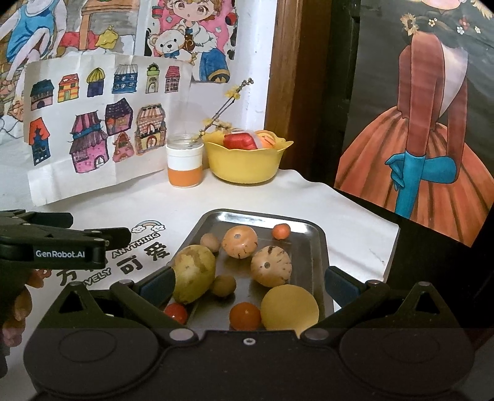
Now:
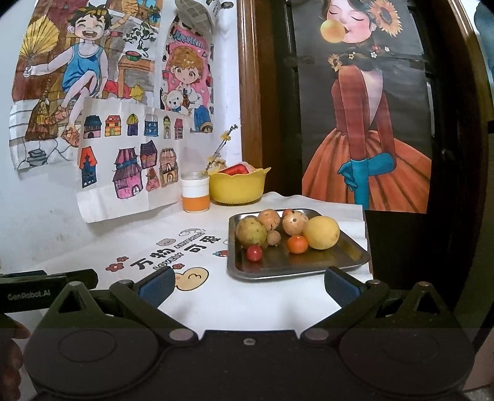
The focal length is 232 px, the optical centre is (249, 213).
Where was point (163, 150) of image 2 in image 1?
[143, 108]
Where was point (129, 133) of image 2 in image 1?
[89, 94]
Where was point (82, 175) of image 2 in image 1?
[33, 152]
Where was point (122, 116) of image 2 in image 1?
[80, 74]
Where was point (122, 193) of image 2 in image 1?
[81, 166]
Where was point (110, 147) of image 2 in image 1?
[65, 114]
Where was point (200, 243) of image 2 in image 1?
[141, 256]
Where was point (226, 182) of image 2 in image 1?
[222, 156]
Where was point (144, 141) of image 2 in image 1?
[112, 101]
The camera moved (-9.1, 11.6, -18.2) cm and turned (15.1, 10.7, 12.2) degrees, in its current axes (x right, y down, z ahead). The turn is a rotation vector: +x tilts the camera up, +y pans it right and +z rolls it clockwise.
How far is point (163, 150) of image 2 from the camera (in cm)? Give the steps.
Match in image 1: (143, 108)
Lens distortion: too large to triangulate
Estimated depth ~ 56.9 cm
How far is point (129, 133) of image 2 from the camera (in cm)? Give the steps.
Match in image 1: (89, 94)
Lens distortion: too large to triangulate
Estimated depth ~ 45.3 cm
